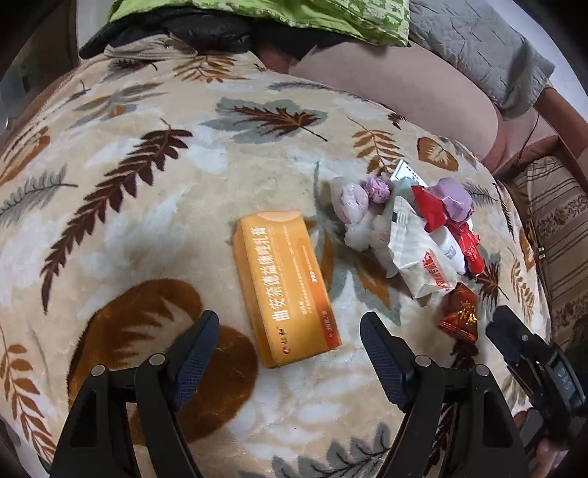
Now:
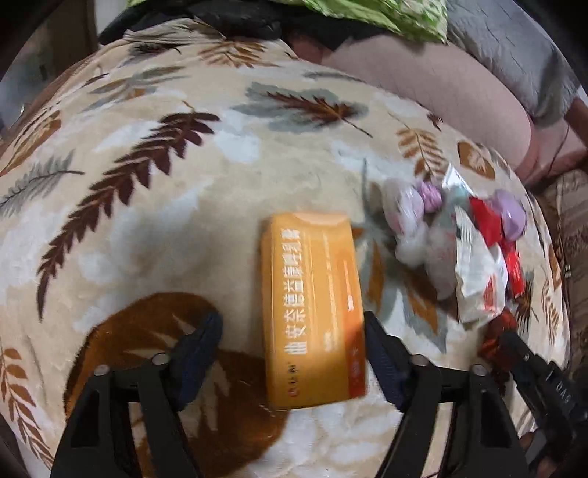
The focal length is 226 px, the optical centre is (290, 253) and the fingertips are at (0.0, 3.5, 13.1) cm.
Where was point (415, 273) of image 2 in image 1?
[364, 255]
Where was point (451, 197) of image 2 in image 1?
[398, 188]
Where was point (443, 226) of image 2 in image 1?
[389, 213]
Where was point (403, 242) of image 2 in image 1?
[349, 229]
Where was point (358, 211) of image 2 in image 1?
[311, 206]
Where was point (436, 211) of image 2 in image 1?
[384, 201]
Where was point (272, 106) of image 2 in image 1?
[238, 119]
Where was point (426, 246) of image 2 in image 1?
[370, 231]
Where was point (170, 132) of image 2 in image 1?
[151, 148]
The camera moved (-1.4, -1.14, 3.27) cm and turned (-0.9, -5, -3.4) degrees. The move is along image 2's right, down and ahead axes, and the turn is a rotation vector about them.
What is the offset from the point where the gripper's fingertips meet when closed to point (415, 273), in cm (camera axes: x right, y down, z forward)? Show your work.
Match in image 1: (364, 255)
Lens distortion: too large to triangulate
Estimated depth ≈ 15.7 cm
Right of the camera ≈ 9.8 cm
Down from the camera ≈ 1.6 cm
Offset = (right, down, depth) − fingertips = (9.8, 1.6, 15.7) − (0.0, 3.5, 13.1) = (9.8, -1.9, 2.6) cm
If I closed now, would that point be between the fingertips? no
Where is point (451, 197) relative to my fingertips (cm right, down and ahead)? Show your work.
Match in image 1: (398, 188)
Lens distortion: too large to triangulate
Estimated depth ≈ 16.3 cm
Right of the camera ≈ 14.7 cm
Down from the camera ≈ -5.1 cm
Offset = (right, down, depth) − fingertips = (14.7, -5.1, 16.3) − (0.0, 3.5, 13.1) = (14.7, -8.6, 3.2) cm
If I closed now, would that point be between the fingertips? no
